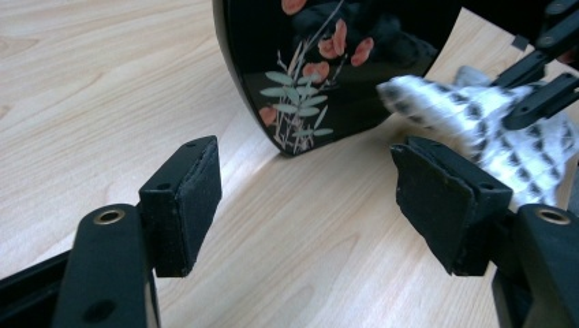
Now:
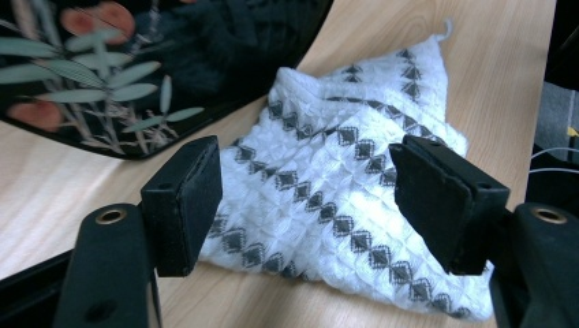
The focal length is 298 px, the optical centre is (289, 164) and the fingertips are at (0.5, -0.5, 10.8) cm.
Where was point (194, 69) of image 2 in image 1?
[338, 106]
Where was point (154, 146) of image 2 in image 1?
[299, 150]
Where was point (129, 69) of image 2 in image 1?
[313, 97]
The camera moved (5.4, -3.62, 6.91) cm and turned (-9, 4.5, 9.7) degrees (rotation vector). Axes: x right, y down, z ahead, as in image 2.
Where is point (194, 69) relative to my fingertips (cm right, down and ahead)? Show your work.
In image 1: (338, 106)
Lens distortion: small
Corrected for the turn = (338, 106) rotated by (9, -4.5, -9.7) degrees = (301, 51)
Parallax in x = 301 − 194 = 107 px
Pixels from centre = 301 − 289 = 12 px
Depth = (focal length × move right − pixels from centre × move ahead) ÷ parallax = (298 × 5.4 − 12 × 6.91) ÷ 107 = (1609.2 − 82.92) ÷ 107 = 1526.28 ÷ 107 = 14.3 cm
Right of the camera = (x − centre x) × depth ÷ focal length = (194 − 289) × 14.3 ÷ 298 = -4.6 cm
Down from the camera = (y − centre y) × depth ÷ focal length = (69 − 164) × 14.3 ÷ 298 = -4.6 cm
Offset = (right, down, depth) − fingertips = (-4.6, -4.6, 14.3) − (0.5, -0.5, 10.8) = (-5.1, -4.1, 3.5) cm
Between the fingers? no
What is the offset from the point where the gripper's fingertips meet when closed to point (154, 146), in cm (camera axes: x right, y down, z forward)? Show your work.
In image 1: (299, 150)
Lens distortion: small
Corrected for the turn = (299, 150) rotated by (9, -4.5, -9.7) degrees = (269, 103)
Parallax in x = 269 − 154 = 115 px
Pixels from centre = 269 − 289 = -20 px
Depth = (focal length × move right − pixels from centre × move ahead) ÷ parallax = (298 × 5.4 − (-20) × 6.91) ÷ 115 = (1609.2 − (-138.2)) ÷ 115 = 1747.4 ÷ 115 = 15.2 cm
Right of the camera = (x − centre x) × depth ÷ focal length = (154 − 289) × 15.2 ÷ 298 = -6.9 cm
Down from the camera = (y − centre y) × depth ÷ focal length = (146 − 164) × 15.2 ÷ 298 = -0.9 cm
Offset = (right, down, depth) − fingertips = (-6.9, -0.9, 15.2) − (0.5, -0.5, 10.8) = (-7.4, -0.4, 4.4) cm
Between the fingers? no
